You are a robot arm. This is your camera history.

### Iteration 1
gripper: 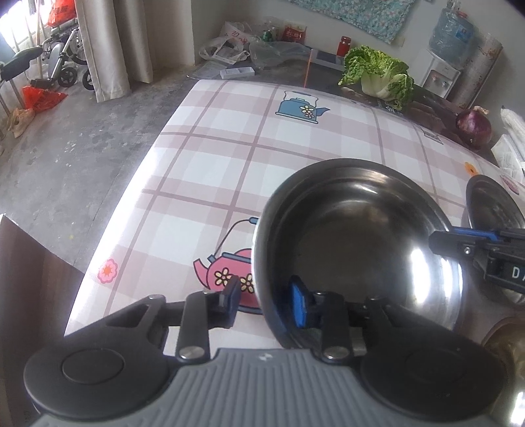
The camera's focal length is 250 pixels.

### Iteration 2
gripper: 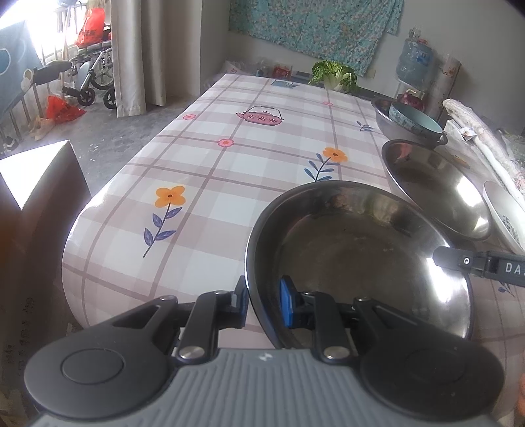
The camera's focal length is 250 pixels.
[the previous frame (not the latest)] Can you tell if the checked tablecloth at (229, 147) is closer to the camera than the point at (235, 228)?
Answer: No
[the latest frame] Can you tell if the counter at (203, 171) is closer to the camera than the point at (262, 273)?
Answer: No
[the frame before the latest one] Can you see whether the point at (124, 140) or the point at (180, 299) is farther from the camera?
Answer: The point at (124, 140) lies farther out.
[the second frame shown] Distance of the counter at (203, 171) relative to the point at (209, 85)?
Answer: roughly 169.1 centimeters
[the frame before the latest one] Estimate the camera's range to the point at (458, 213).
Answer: The camera is 23.6 centimeters from the point at (458, 213).
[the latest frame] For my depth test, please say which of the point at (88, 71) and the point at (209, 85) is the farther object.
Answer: The farther one is the point at (209, 85).
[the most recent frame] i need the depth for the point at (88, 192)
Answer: Around 57.0 centimeters.
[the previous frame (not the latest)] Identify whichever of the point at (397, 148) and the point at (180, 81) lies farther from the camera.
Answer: The point at (180, 81) is more distant.
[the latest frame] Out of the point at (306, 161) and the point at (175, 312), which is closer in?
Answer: The point at (175, 312) sits closer.
